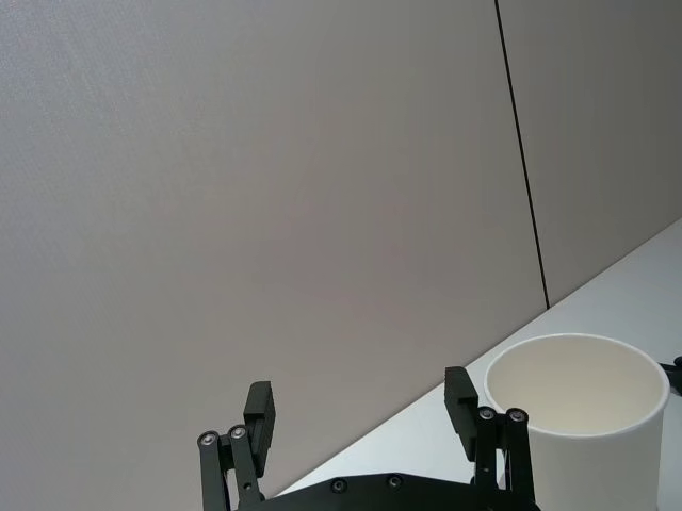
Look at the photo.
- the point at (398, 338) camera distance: 393 millimetres
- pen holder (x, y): (582, 399)
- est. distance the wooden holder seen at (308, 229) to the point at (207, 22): not visible
